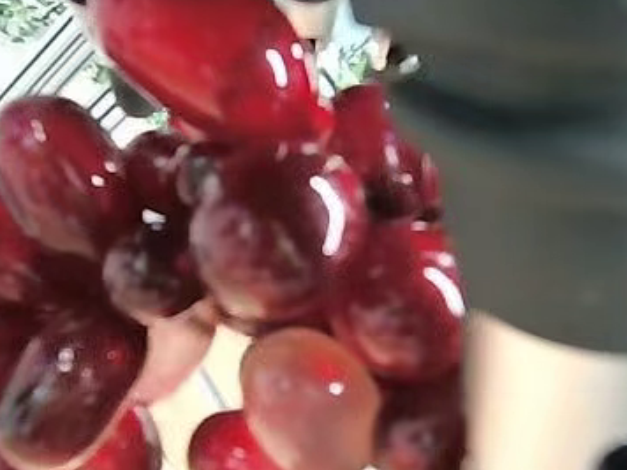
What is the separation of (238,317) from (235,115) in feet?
0.124

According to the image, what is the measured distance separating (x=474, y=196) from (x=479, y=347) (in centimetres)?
2.0

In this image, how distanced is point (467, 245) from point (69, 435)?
0.239 feet

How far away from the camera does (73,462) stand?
9.1 centimetres

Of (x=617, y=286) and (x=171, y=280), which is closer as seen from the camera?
(x=617, y=286)

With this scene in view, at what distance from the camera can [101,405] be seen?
9.2 centimetres

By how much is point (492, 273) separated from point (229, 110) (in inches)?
1.72

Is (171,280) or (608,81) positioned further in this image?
(171,280)

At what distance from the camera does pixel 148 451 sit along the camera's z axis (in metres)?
0.126

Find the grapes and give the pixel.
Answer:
[310,403]

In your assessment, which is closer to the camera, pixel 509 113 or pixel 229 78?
pixel 509 113

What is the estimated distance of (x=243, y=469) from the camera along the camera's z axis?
0.393 ft

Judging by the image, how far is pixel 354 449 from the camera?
98mm

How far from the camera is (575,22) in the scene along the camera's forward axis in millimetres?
48

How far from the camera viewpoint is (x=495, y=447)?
0.067 m

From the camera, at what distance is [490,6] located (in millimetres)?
51

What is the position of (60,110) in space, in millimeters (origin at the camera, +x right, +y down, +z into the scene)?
(-45, -22, 98)

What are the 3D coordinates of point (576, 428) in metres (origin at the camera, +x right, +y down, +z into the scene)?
(0.029, 0.021, 0.061)
